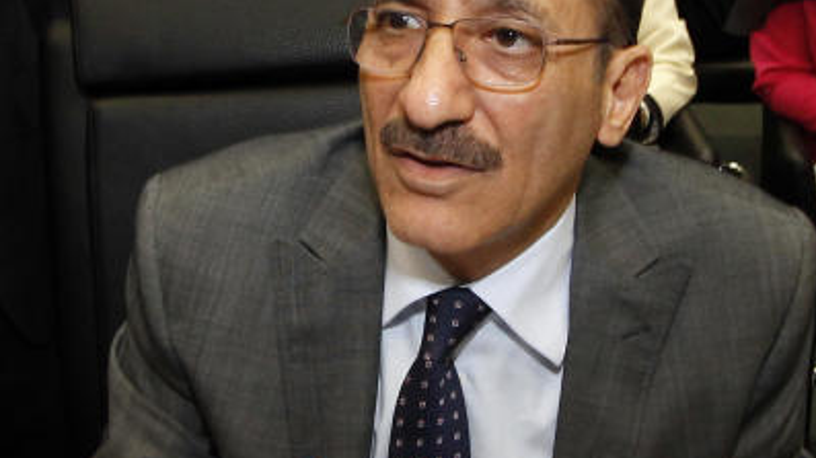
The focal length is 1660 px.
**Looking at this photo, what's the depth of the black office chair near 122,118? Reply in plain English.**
The camera is 115.5 centimeters from the black office chair near 122,118.

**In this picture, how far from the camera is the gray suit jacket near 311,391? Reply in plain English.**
100.1 centimeters.

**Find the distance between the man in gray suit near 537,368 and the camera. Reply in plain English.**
101.0 centimeters.

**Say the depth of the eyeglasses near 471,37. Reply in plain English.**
Around 97.3 centimeters.

